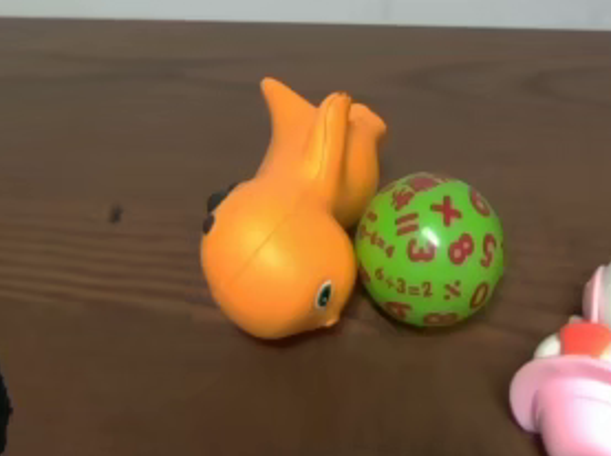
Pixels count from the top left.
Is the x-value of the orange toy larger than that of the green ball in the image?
no

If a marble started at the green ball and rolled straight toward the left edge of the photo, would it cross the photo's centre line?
yes

